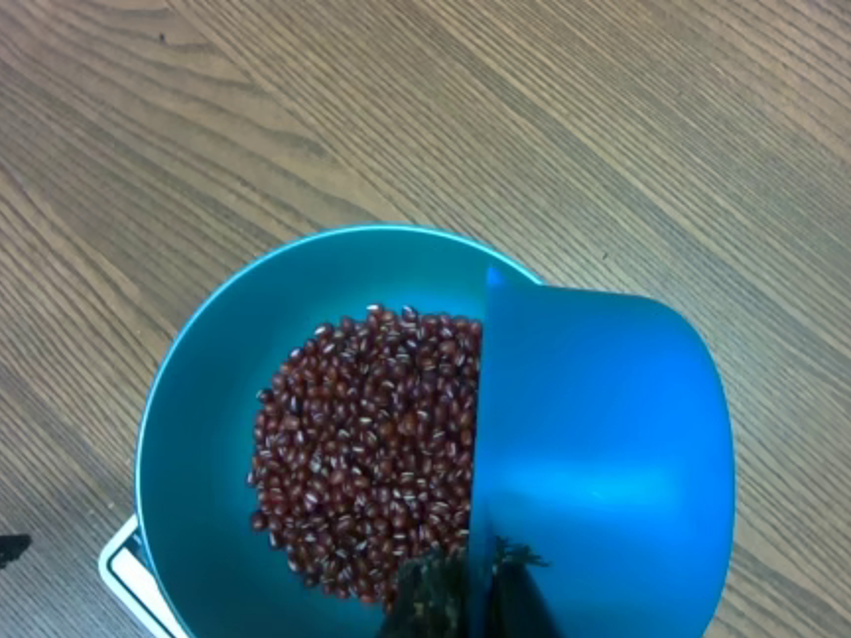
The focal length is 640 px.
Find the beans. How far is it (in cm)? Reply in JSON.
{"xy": [365, 453], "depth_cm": 26.2}
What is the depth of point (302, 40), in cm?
33.9
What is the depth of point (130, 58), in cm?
33.8
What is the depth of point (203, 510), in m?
0.242
